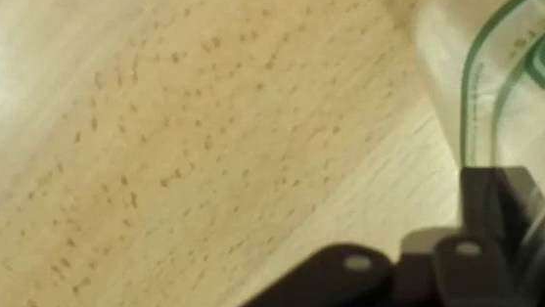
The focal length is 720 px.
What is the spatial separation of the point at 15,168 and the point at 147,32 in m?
0.069

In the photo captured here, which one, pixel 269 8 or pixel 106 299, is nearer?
pixel 269 8

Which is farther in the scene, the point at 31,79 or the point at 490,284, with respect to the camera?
the point at 31,79

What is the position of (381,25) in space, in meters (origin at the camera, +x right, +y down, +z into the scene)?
(0.037, -0.043, 0.240)

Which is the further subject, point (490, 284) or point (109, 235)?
point (109, 235)

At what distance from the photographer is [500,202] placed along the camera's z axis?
0.144 m

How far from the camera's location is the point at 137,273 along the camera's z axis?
28.4cm

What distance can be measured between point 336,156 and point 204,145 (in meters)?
0.047

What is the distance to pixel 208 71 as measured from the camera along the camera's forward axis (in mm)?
248

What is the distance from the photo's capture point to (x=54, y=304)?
290 mm

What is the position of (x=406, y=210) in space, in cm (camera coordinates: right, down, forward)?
(5.1, 2.2, 27.0)

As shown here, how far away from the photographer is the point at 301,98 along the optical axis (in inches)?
9.90

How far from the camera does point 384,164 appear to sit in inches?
10.31

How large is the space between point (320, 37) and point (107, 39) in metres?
0.069

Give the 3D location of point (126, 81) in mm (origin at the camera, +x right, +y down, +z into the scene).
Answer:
(-47, -24, 250)

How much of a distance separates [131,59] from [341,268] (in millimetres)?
150

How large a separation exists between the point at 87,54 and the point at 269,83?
59 mm

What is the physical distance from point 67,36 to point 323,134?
3.51 inches

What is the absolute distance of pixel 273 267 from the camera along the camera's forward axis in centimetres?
28.1

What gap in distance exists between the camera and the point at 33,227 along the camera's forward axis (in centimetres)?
27.5

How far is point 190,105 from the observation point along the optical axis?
0.830 ft

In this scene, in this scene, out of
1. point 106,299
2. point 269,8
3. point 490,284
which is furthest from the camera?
point 106,299

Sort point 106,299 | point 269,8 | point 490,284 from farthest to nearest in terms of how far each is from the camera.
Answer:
point 106,299, point 269,8, point 490,284
